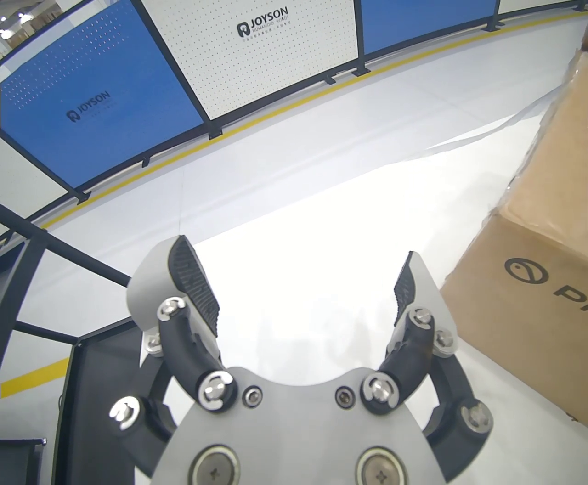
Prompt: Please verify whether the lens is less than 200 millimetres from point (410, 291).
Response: Yes.

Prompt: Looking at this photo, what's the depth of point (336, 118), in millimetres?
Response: 1661 millimetres.

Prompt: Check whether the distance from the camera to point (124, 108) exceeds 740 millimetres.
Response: Yes.

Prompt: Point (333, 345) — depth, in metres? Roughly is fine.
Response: 0.23 metres.

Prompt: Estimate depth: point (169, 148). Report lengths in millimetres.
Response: 2016 millimetres.

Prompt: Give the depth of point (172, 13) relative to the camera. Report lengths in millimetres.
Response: 1354 millimetres.

